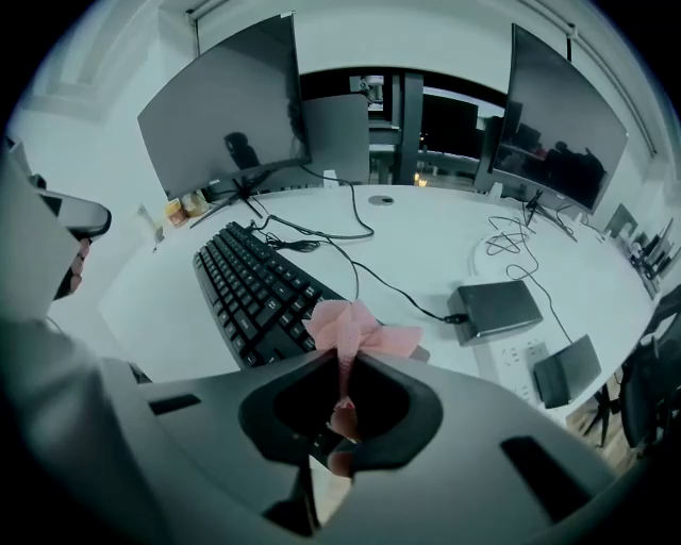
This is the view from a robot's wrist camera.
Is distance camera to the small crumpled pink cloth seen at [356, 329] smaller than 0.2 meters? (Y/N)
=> Y.
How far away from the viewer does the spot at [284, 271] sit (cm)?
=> Roughly 20.2 centimeters.
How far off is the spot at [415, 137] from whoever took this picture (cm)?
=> It's 54.7 centimeters away.
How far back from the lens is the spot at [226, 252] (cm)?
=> That's 25.2 centimeters.
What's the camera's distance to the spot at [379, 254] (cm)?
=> Roughly 25.9 centimeters from the viewpoint.
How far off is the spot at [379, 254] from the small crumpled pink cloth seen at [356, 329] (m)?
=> Around 0.181 meters.
